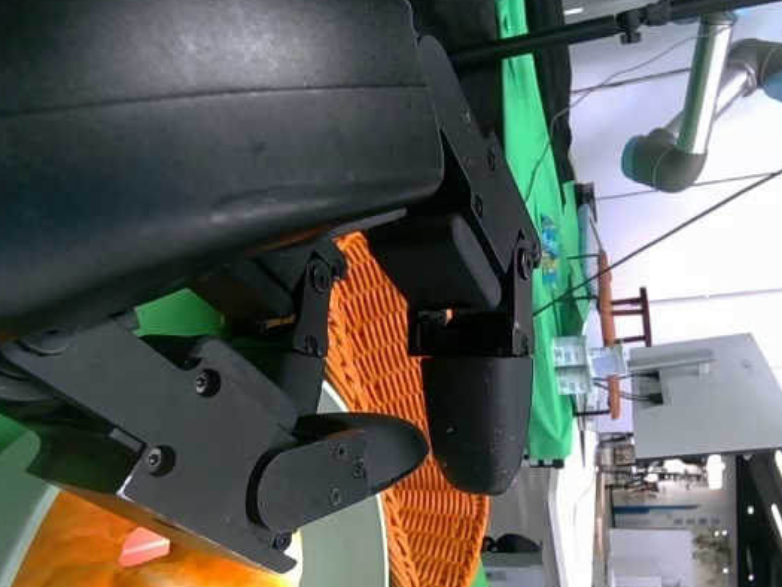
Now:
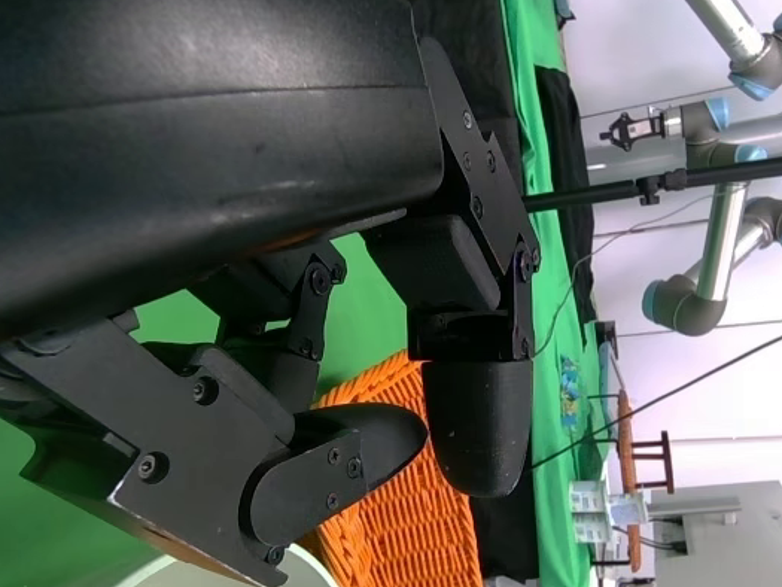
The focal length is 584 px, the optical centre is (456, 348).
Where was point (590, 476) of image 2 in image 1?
[571, 331]
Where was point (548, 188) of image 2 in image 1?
[523, 29]
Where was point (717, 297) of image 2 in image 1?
[697, 150]
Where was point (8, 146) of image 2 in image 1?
on the gripper
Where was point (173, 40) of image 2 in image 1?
on the gripper
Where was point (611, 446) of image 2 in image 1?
[591, 303]
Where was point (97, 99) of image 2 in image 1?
on the gripper
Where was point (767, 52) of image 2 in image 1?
out of view
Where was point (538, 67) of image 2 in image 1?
out of view
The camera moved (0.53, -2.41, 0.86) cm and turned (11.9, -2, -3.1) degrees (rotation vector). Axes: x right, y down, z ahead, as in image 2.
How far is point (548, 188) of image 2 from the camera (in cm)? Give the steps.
In image 1: (523, 29)
Lens distortion: small
With the camera's turn undone = (523, 29) rotated by (-11.9, 2, 3.1) degrees = (550, 175)
Shift in y = 175 - 188 = -13 px
Pixels from centre = 175 - 348 = -173 px
Depth = (focal length * move down - pixels from centre * move ahead) / shift = (584 * (-2.41) - (-173) * 0.86) / (-13) = (-1407.44 - (-148.78)) / (-13) = -1258.66 / (-13) = 96.8 cm
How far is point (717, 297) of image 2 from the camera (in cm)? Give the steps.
In image 1: (697, 150)
Lens distortion: small
With the camera's turn undone = (697, 150) rotated by (-11.9, 2, 3.1) degrees = (717, 289)
Shift in y = 289 - 297 = -8 px, too small to triangulate
Estimated depth: about 137.0 cm
